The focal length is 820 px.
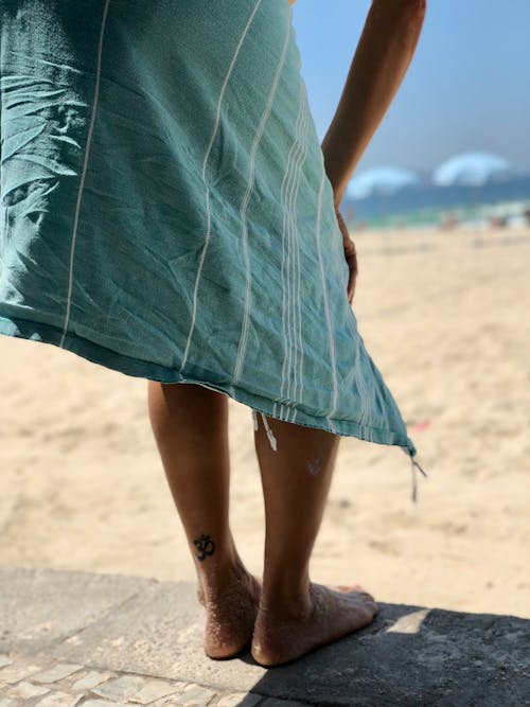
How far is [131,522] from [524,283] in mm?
6772

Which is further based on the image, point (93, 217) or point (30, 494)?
point (30, 494)

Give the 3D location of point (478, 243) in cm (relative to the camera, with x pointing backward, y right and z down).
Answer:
(-1789, 464, -240)

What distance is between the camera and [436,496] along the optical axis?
342 centimetres

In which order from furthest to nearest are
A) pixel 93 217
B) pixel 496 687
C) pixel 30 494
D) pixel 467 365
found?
1. pixel 467 365
2. pixel 30 494
3. pixel 496 687
4. pixel 93 217

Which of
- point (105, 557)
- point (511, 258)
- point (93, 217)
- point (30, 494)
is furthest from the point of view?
point (511, 258)

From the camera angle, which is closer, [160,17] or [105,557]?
[160,17]

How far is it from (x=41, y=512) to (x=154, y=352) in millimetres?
2434

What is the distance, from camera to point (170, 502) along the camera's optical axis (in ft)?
11.9

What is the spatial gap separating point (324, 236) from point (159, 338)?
42 cm

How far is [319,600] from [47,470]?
2.57 meters

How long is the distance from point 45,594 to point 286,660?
33.1 inches

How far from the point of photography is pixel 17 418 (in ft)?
16.2

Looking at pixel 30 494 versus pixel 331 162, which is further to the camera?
pixel 30 494

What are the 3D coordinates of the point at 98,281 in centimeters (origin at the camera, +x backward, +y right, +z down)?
(-124, -25, -11)

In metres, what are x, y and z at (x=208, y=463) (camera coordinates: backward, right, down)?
(-1.64, -0.11, 0.22)

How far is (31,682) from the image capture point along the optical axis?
5.58 feet

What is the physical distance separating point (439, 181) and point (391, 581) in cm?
2832

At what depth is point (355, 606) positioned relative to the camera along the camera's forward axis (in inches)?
71.1

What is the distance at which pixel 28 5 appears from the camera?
1.24 metres

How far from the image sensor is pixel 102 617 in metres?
2.00

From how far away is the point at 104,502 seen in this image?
11.8 ft

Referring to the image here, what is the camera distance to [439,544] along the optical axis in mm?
2928
